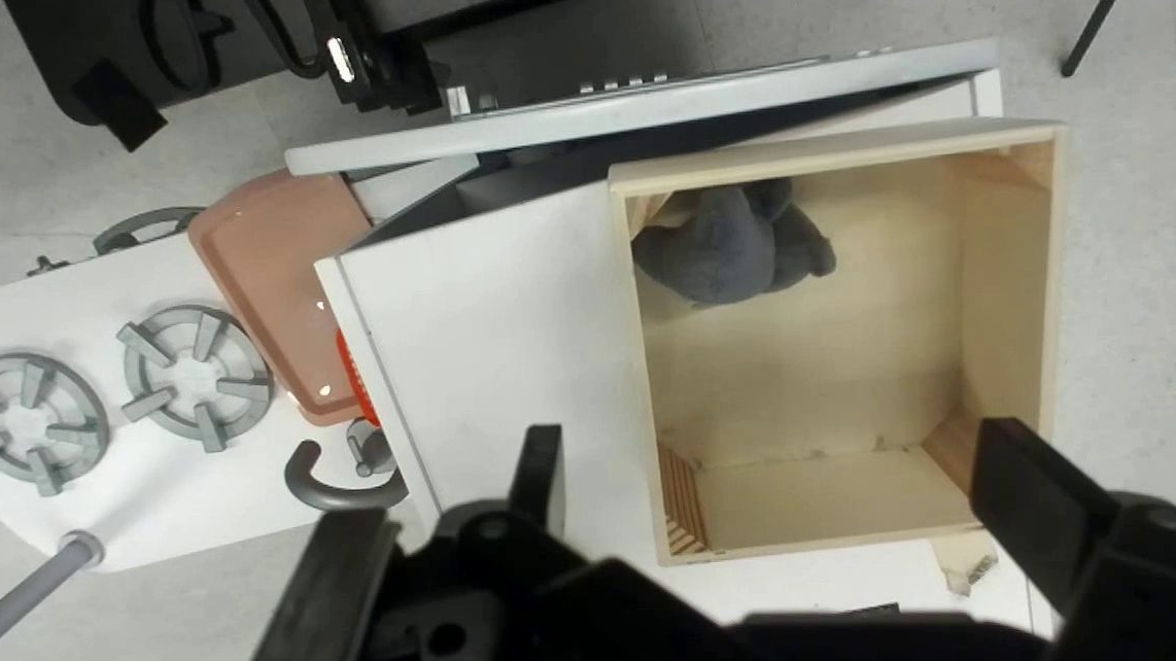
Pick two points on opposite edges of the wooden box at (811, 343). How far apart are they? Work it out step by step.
Actual span ≈ 14.2 cm
Endpoints: (645, 365), (1056, 313)
Span in pixels = √((1056 - 645)² + (365 - 313)²) = 414 px
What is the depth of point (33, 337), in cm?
69.9
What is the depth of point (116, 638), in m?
1.421
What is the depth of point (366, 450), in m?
0.720
